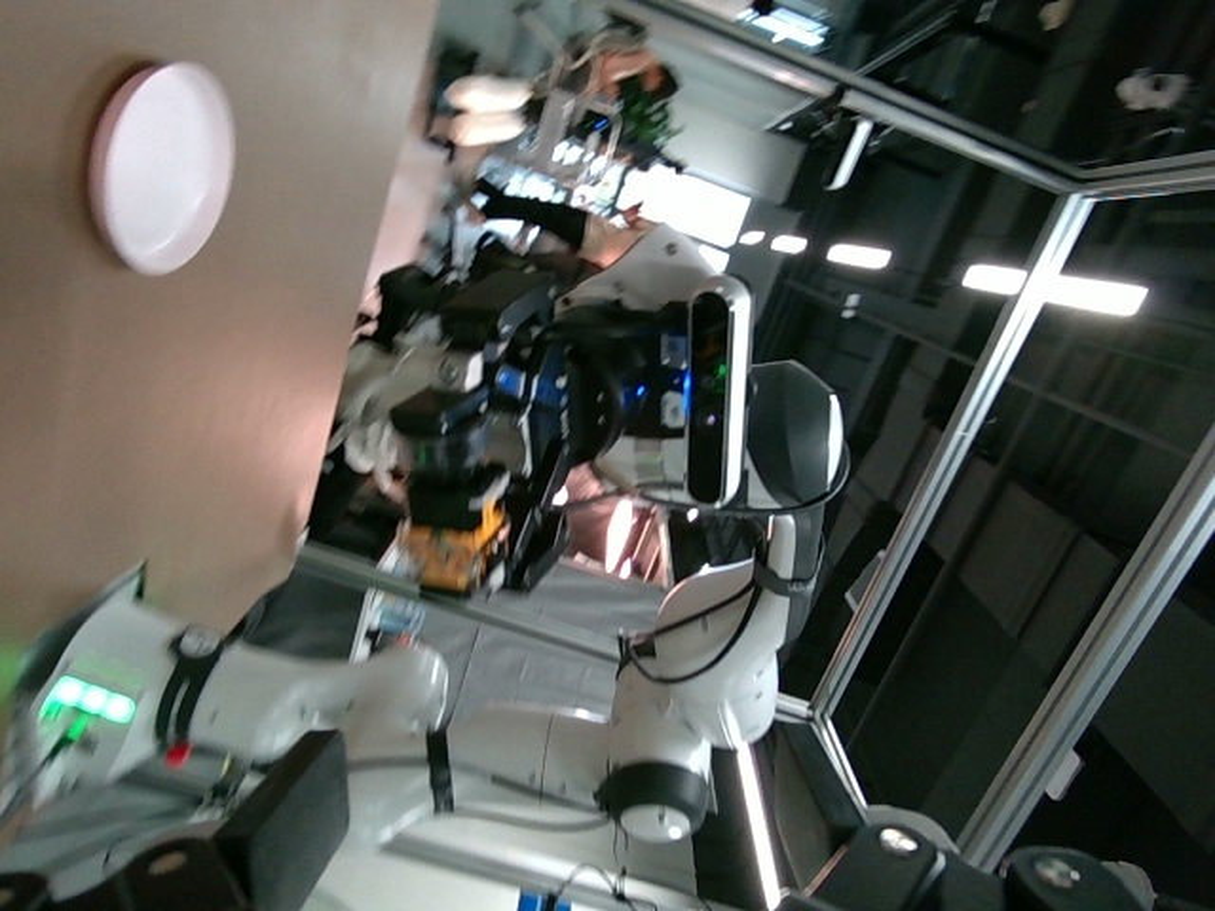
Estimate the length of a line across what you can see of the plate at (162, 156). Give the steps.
True size ≈ 18.0 cm
Edge pixels: (162, 65), (162, 274)
Apparent size = 274 − 65 = 209 px
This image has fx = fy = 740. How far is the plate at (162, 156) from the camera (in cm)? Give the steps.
Distance = focal length × true size ÷ apparent size = 740 × 18.0 ÷ 209 = 63.7 cm
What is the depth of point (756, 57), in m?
1.140
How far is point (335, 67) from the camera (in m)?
0.913
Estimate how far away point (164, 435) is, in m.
0.823
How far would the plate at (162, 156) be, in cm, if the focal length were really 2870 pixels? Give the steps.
Distance = focal length × true size ÷ apparent size = 2870 × 18.0 ÷ 209 = 247.2 cm
